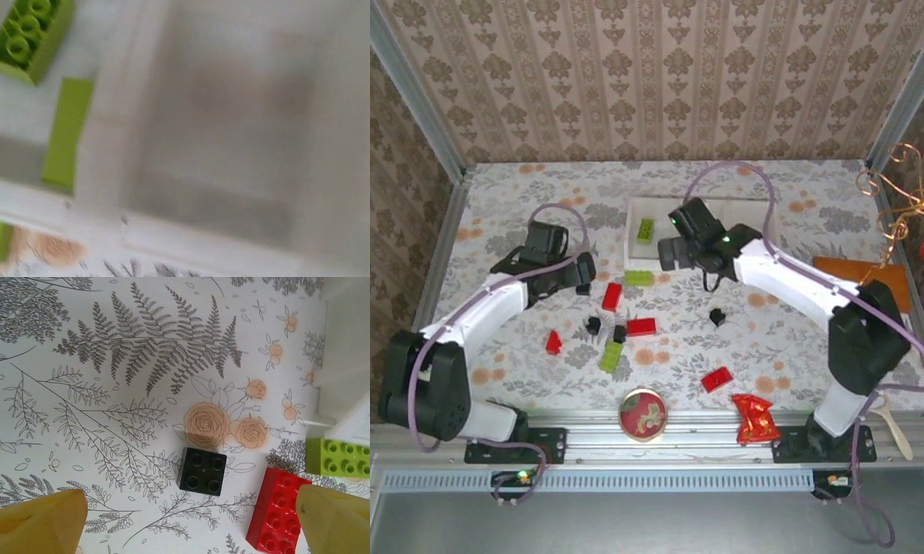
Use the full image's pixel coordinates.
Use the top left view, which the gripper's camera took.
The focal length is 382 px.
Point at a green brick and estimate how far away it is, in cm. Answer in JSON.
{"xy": [31, 30], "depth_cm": 24.6}
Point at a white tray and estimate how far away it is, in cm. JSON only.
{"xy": [213, 244], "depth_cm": 18.9}
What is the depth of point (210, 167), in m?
0.24
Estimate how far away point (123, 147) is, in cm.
16.5
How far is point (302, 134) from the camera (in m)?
0.24
